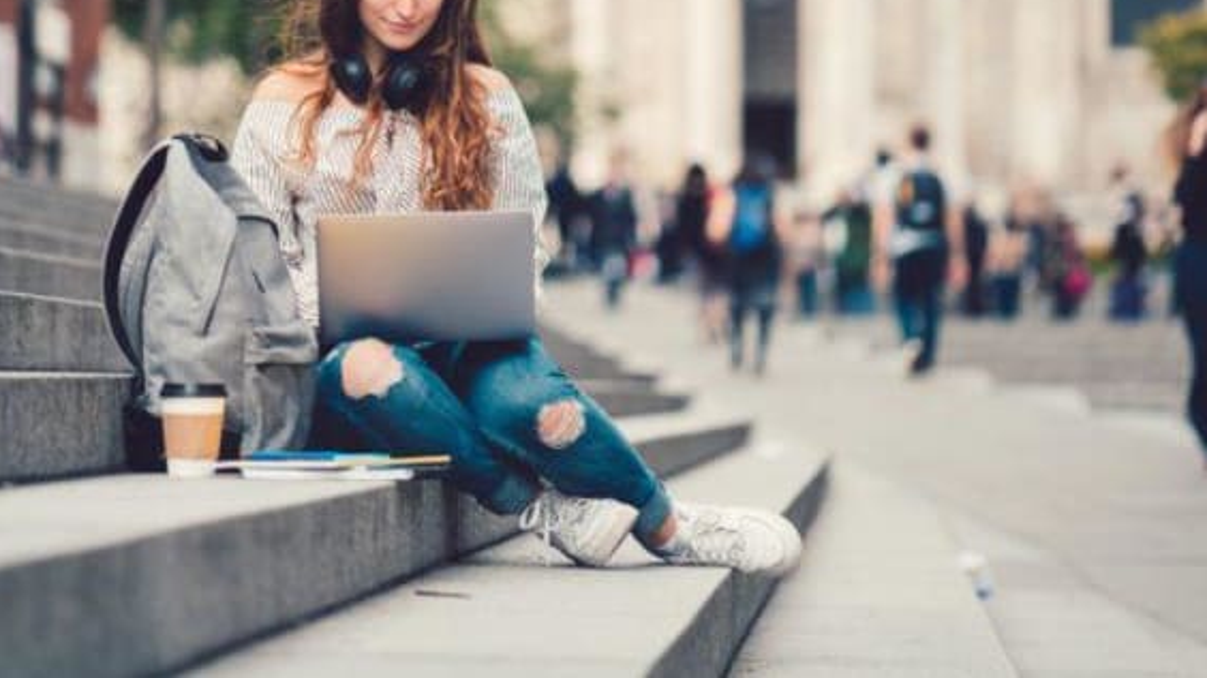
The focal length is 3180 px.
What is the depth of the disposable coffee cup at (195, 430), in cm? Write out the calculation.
Opposite edges: (191, 384), (191, 476)
Physical size: about 17.6 cm
Size in the image = 476 - 384 = 92 px
Distance from the camera = focal length * physical size / size in the image = 3180 * 17.6 / 92 = 608.3 cm
